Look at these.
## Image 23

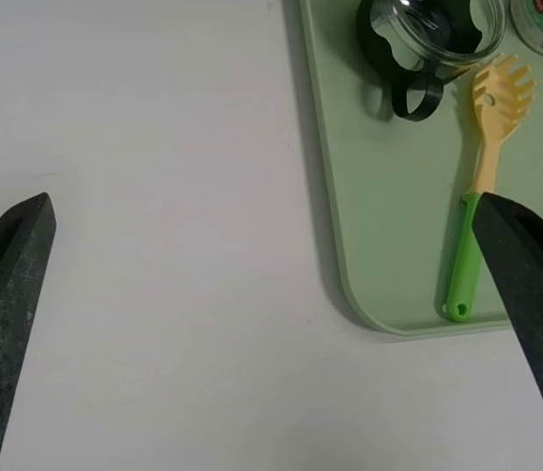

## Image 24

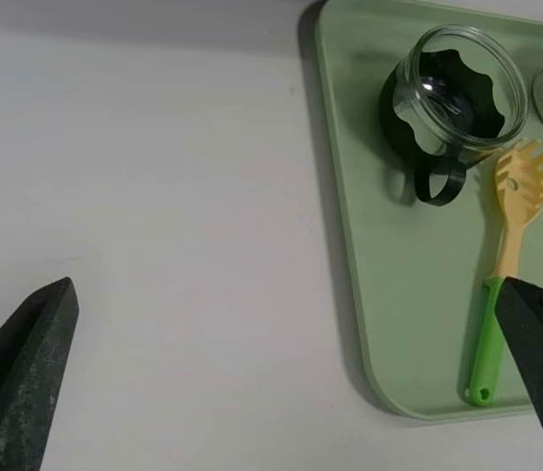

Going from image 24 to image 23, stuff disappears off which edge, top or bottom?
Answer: Top.
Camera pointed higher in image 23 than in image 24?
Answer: No.
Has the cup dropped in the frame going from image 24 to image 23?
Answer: No.
